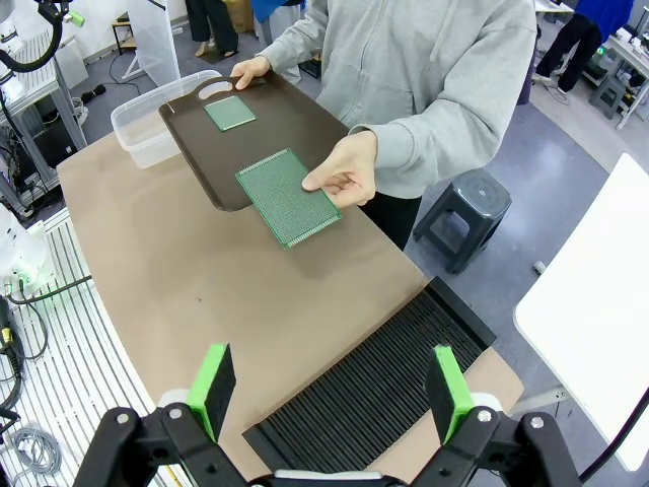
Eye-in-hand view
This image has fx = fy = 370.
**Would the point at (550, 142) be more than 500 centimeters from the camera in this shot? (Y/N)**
N

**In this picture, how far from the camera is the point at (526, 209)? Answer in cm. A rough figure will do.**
199 centimeters.

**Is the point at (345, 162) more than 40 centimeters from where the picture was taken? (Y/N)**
Y

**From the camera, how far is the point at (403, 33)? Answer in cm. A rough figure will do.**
That's 57 centimeters.

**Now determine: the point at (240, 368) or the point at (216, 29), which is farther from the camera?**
The point at (216, 29) is the farther one.

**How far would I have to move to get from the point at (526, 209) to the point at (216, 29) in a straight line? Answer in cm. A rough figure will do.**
Around 253 centimeters, point to point.

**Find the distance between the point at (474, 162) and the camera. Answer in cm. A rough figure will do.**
That's 59 centimeters.

